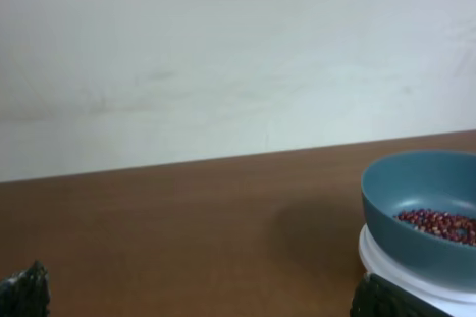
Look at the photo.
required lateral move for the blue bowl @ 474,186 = right
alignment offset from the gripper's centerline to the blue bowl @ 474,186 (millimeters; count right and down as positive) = (288, 96)
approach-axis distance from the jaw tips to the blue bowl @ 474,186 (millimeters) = 239
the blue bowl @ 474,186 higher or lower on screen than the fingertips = higher
